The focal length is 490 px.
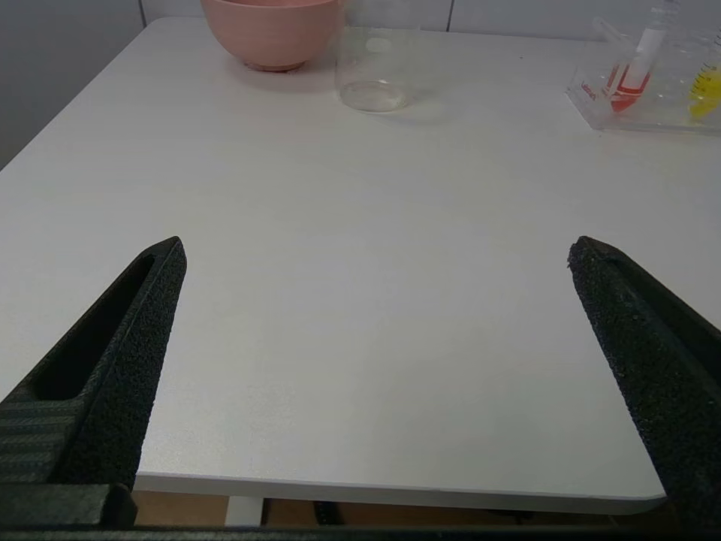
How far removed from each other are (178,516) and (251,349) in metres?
0.085

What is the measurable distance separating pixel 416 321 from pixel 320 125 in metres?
0.227

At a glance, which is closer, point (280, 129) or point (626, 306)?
point (626, 306)

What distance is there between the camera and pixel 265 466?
212mm

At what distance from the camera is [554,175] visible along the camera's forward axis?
39.3 centimetres

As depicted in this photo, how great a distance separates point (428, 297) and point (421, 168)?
138 millimetres

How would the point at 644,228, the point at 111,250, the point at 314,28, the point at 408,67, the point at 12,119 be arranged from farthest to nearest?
the point at 12,119 → the point at 408,67 → the point at 314,28 → the point at 644,228 → the point at 111,250

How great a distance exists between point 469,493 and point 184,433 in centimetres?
13.0

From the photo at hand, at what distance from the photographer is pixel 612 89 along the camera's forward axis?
18.59 inches

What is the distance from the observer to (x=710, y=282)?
31.8 cm

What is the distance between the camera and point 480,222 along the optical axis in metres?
0.346

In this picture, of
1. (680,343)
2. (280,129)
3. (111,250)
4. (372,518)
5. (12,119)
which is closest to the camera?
(680,343)

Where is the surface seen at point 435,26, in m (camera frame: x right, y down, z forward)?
(0.097, -0.319, 0.633)

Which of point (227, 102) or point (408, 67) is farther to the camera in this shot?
point (408, 67)

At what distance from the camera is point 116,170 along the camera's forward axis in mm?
367

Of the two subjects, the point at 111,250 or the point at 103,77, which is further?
the point at 103,77

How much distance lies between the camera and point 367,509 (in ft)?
0.706

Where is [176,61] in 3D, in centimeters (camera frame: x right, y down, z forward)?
(-19.6, -22.2, 50.4)

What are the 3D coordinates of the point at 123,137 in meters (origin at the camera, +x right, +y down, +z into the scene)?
(-0.201, -0.112, 0.400)

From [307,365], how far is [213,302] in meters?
0.071

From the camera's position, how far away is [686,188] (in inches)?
15.43

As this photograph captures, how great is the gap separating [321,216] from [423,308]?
0.103 metres

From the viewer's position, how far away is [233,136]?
1.340 feet
